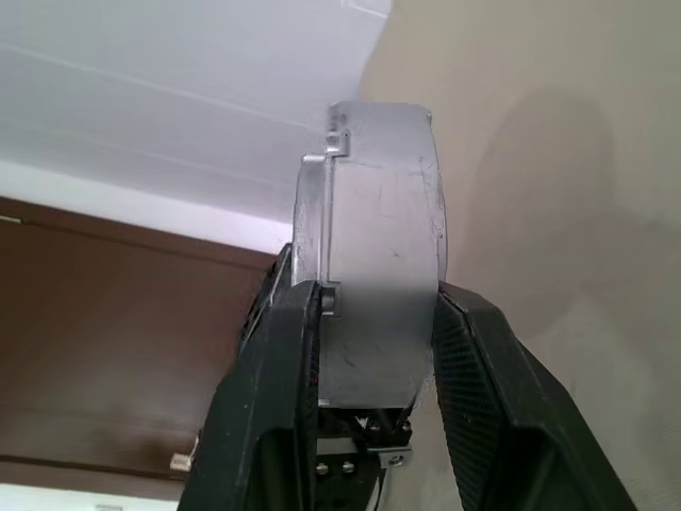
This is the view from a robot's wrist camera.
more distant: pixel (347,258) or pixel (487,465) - Pixel (347,258)
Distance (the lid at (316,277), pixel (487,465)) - 4.8 centimetres
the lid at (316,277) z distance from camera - 9.2 centimetres
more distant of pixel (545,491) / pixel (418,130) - Pixel (418,130)
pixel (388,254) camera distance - 9.1 centimetres
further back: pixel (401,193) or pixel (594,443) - Pixel (401,193)
